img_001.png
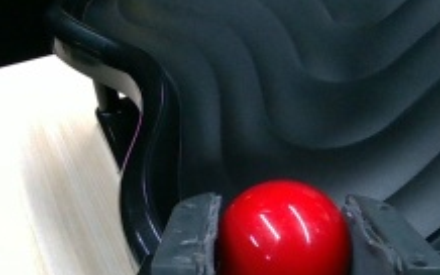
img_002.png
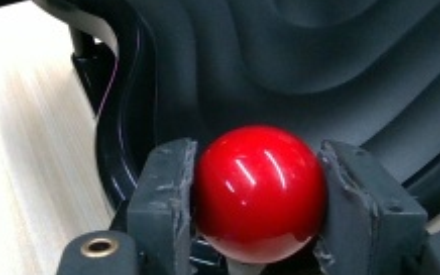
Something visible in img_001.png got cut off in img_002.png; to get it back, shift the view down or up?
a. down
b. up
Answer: b. up
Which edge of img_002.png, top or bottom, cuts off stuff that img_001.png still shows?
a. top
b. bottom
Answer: a. top
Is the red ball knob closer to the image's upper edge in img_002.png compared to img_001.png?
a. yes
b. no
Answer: a. yes
